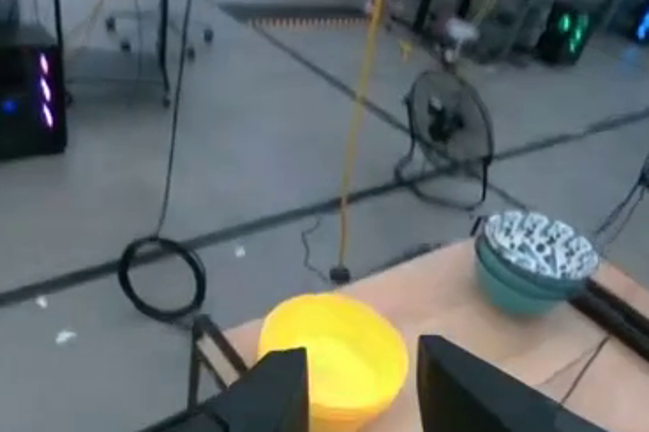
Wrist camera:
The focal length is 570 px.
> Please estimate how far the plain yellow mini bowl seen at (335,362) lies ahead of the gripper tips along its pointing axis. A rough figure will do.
33 centimetres or so.
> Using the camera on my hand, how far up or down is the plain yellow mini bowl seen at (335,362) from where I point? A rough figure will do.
That's 19 centimetres down, gripper frame.
